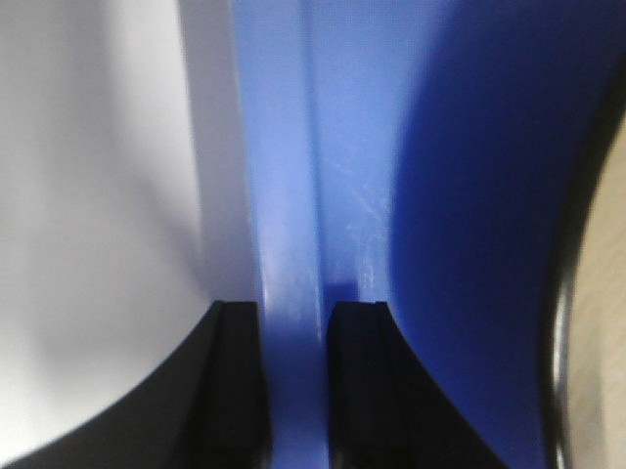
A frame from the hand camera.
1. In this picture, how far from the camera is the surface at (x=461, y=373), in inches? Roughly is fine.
about 5 in
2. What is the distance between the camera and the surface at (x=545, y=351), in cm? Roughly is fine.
about 8 cm
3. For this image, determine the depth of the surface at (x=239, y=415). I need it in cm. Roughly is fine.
about 8 cm
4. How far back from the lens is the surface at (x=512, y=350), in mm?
about 133 mm
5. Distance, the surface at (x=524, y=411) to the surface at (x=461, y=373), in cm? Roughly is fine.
about 2 cm
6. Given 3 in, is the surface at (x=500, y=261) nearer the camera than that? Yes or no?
no
